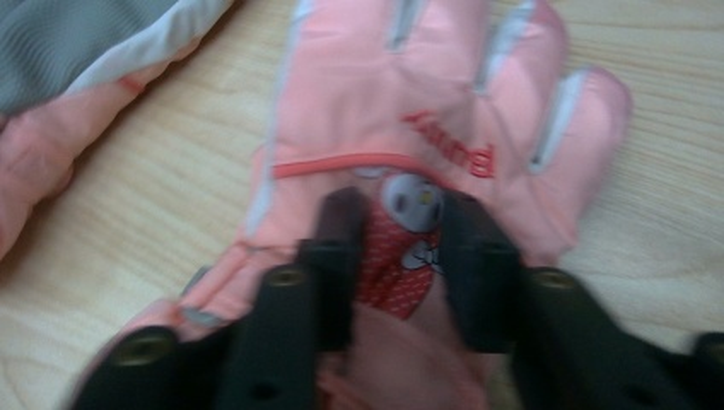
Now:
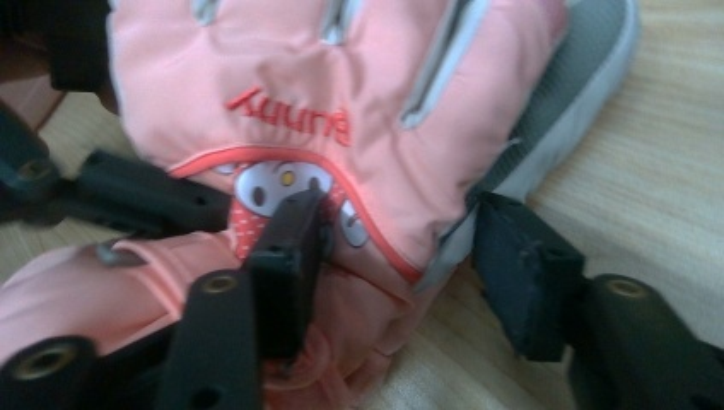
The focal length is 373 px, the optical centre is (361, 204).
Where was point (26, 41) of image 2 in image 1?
moved
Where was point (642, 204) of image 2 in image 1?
[261, 60]
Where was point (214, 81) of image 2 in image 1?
moved
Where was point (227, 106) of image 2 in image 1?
moved
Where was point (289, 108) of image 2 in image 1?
moved
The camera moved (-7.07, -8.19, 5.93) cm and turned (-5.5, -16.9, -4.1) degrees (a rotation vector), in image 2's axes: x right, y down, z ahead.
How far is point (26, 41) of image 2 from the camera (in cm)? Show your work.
Same point in image 1: it moved, so can't triangulate
Depth: about 11.9 cm
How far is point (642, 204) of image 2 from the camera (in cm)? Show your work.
Same point in image 1: (261, 60)
Lens distortion: small
With the camera's turn undone = (261, 60) rotated by (5.5, 16.9, 4.1) degrees = (383, 19)
Shift in x = 383 - 642 = -259 px
Pixels from centre = 383 - 361 = 22 px
Depth = (focal length * move right - pixels from centre * move ahead) / shift = (373 * (-7.07) - 22 * 5.93) / (-259) = (-2637.11 - 130.46) / (-259) = -2767.57 / (-259) = 10.7 cm
